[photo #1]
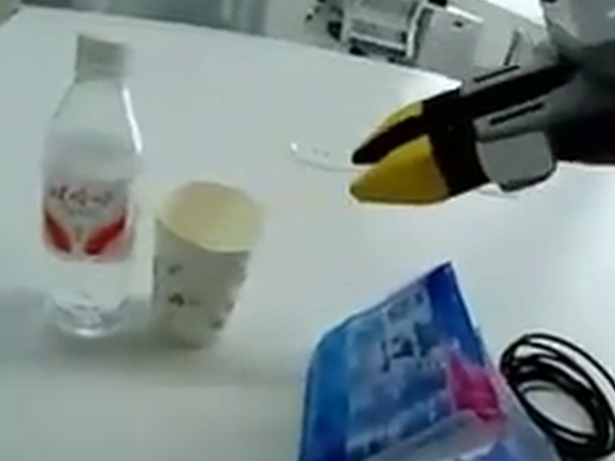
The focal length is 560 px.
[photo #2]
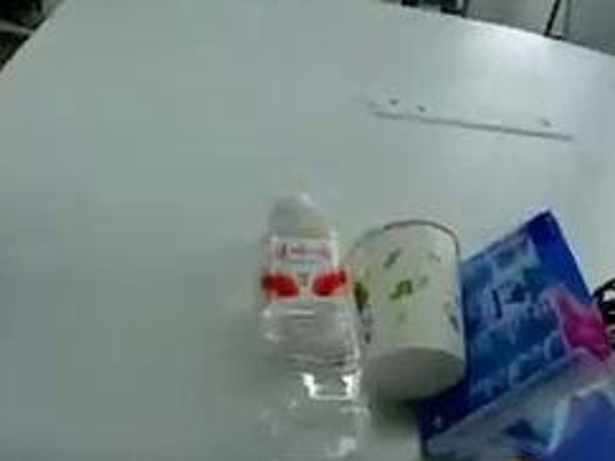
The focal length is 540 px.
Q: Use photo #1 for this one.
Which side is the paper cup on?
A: Left.
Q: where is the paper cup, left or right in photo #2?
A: Right.
